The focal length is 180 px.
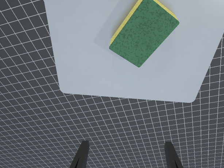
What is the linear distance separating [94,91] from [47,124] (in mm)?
198

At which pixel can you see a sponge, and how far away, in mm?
(143, 30), 309 mm

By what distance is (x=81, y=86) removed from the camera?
447 millimetres

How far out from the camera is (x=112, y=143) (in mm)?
585

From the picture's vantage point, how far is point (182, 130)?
1.721ft

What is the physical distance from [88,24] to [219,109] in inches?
15.36

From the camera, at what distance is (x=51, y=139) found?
0.59 m

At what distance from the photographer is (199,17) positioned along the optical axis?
0.32m

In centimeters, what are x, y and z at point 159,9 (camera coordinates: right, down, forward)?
(7.5, -11.9, 28.4)

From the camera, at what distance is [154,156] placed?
0.62 meters

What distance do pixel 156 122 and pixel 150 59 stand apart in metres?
0.21

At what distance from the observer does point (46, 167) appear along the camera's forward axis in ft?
2.33

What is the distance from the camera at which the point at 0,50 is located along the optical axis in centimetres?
40.8

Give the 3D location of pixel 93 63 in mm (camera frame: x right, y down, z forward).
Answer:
(-40, -44, 406)

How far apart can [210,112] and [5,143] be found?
64.4 cm
